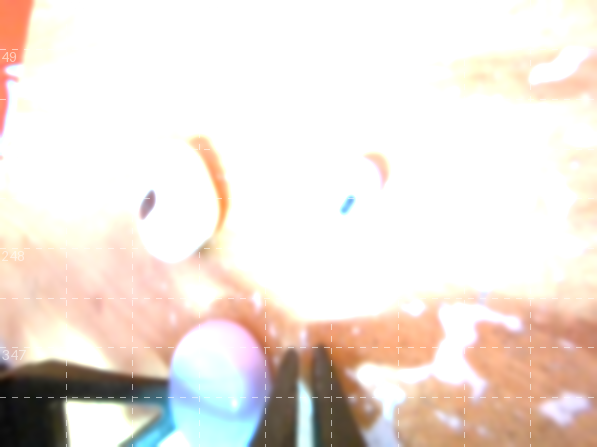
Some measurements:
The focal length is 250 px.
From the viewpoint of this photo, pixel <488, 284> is 7.4 cm away.
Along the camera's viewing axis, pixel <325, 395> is 7.0 cm out.
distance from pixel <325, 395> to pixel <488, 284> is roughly 5.6 cm
